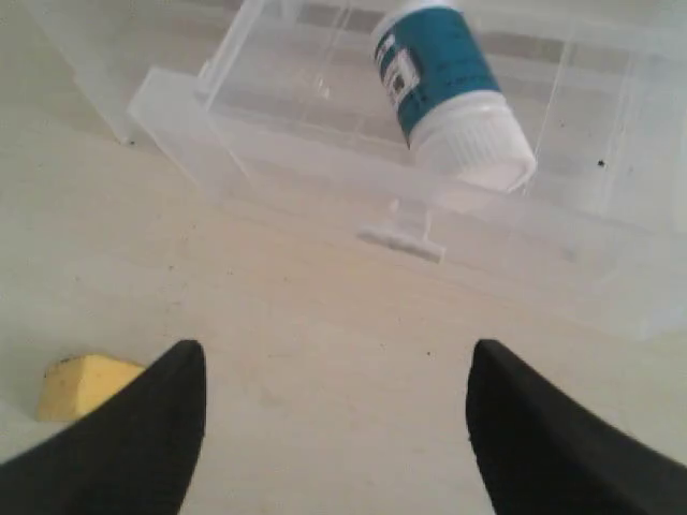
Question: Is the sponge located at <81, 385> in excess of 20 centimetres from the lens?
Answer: Yep

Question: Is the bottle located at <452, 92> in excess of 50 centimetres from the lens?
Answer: Nope

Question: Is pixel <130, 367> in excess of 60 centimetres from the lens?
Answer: Nope

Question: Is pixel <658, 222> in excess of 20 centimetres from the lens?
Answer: Yep

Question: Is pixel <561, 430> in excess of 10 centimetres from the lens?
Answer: Nope

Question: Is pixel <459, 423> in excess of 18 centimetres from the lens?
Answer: Yep

